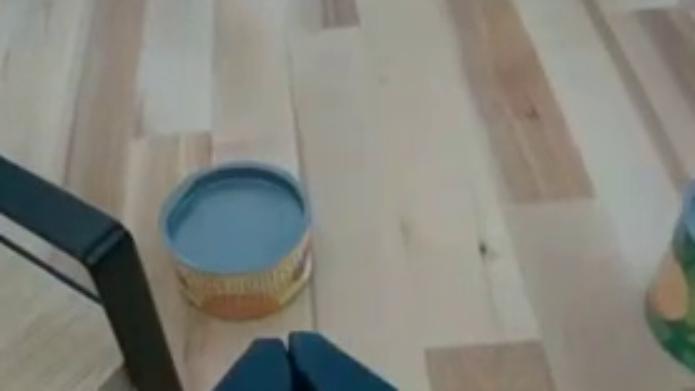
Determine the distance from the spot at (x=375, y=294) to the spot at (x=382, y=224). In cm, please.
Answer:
Best guess: 4.0 cm.
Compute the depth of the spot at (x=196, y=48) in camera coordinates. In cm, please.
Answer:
It's about 47.9 cm away.
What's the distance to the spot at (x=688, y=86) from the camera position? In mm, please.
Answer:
About 444 mm from the camera.
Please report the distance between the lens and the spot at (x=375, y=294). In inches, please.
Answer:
I'd estimate 14.0 in.
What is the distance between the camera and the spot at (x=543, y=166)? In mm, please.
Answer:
About 407 mm from the camera.
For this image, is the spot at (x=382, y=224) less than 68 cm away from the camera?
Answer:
Yes
